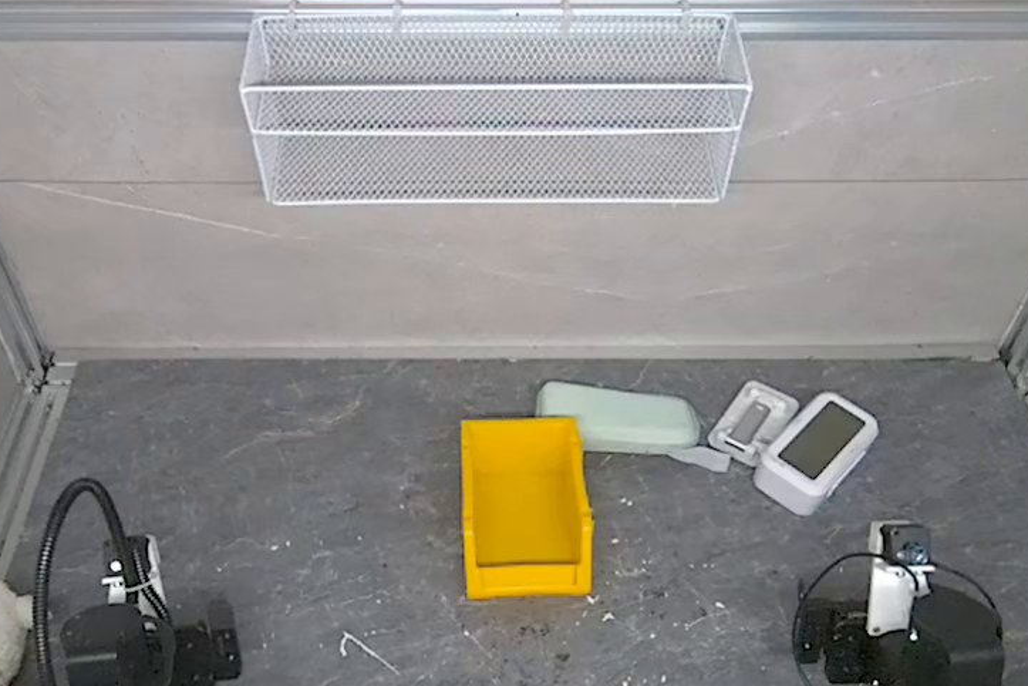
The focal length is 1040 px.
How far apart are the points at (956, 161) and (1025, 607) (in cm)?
45.7
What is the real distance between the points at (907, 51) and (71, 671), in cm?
91.1
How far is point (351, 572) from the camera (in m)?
1.041
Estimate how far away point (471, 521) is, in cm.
99.0
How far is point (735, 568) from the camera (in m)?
1.050
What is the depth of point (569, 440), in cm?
106.8
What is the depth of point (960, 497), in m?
1.112
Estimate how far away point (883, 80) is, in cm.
100.6
